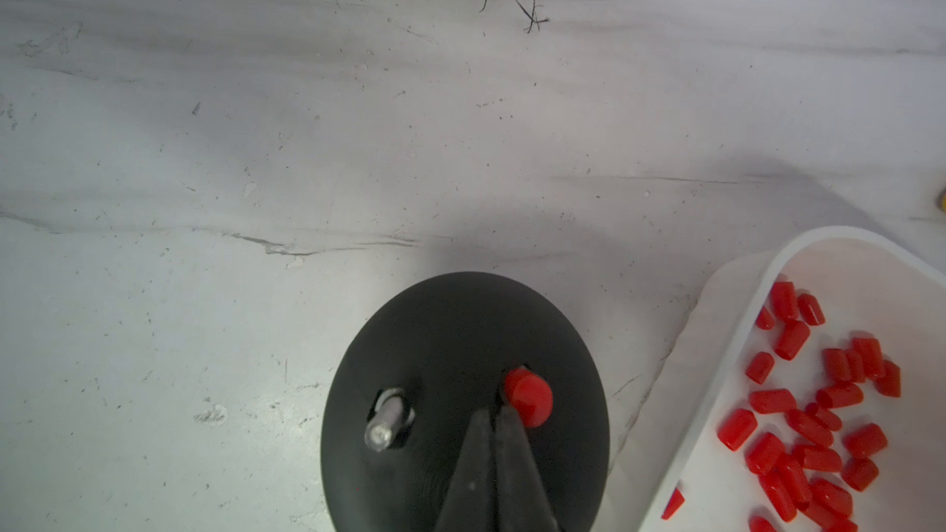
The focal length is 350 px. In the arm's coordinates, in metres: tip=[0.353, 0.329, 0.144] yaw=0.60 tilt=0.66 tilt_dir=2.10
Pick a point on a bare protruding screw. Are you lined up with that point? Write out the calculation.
Bare protruding screw: at (387, 419)
Going straight down, the gripper lands at: (481, 358)
Gap right in the image ≈ -0.029 m
Gap up in the image ≈ 0.002 m
Image right, in the arm's axes = (cos(yaw), sin(yaw)) = (cos(0.60), sin(0.60)) = (0.825, 0.565)
Image up, in the arm's axes = (-sin(yaw), cos(yaw)) = (-0.565, 0.825)
Move = gap right · image right + gap up · image up = -0.029 · (0.825, 0.565) + 0.002 · (-0.565, 0.825) = (-0.025, -0.015) m
New position = tip + move = (0.353, 0.329) + (-0.025, -0.015) = (0.328, 0.314) m
Distance to move = √((-0.025)² + (-0.015)²) = 0.029 m
Lined up (within 0.02 m)? 0.029 ≥ 0.02, so no
